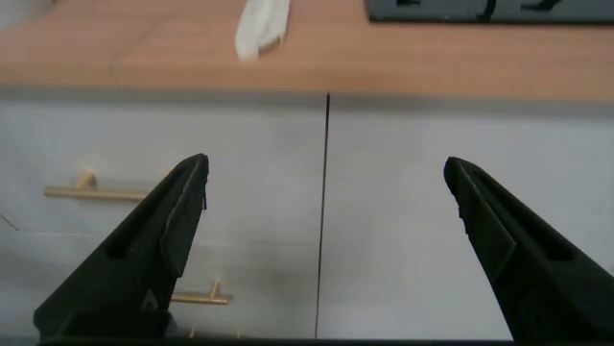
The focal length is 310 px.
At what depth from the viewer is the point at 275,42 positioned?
23.2cm

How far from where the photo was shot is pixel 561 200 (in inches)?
14.21

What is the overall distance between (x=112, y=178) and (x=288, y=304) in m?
0.392

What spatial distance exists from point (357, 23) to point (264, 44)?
0.087 meters

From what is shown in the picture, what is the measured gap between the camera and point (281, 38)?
0.769ft

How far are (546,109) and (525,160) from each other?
0.219 feet

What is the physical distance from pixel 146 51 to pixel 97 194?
0.198 m

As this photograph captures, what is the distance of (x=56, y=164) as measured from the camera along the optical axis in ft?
1.079

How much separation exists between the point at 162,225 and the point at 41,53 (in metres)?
0.230

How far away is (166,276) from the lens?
8.6 centimetres

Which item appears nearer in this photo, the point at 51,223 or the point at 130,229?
the point at 130,229

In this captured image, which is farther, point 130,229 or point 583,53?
point 583,53

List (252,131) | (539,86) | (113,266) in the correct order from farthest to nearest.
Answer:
(252,131) → (539,86) → (113,266)

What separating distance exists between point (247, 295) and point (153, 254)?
526mm

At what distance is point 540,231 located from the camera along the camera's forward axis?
0.082 metres

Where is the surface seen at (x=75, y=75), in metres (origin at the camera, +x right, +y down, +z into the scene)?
(-0.167, -0.068, 0.228)

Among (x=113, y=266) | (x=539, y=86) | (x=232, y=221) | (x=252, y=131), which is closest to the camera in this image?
(x=113, y=266)

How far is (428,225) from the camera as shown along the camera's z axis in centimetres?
40.7

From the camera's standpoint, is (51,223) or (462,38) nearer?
(462,38)

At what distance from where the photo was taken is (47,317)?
6.0cm

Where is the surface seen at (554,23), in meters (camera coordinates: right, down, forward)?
(0.211, -0.123, 0.266)

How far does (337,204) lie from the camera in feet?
1.239

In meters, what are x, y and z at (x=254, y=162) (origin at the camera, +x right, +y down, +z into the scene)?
(-0.052, -0.007, 0.326)
